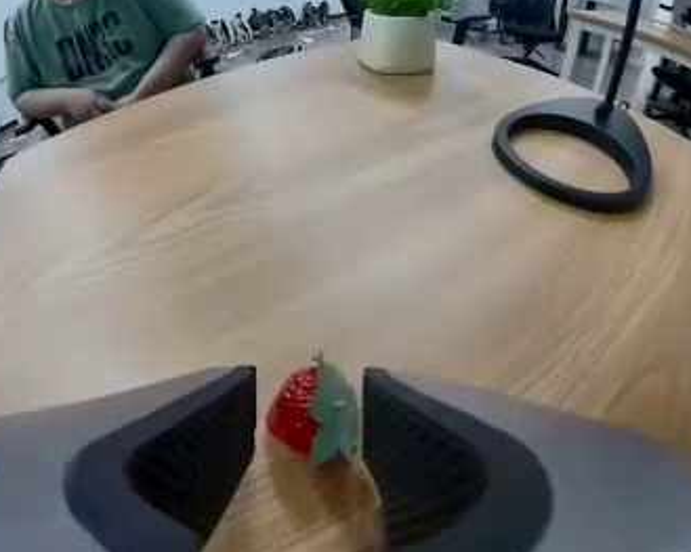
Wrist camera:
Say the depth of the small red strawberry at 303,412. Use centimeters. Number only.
11.6
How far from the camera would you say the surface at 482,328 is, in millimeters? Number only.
156
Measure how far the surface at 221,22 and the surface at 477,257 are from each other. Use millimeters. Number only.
5104
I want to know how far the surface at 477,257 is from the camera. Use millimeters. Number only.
183
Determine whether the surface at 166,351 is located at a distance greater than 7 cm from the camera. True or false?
True
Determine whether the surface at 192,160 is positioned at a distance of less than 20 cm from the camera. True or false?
False
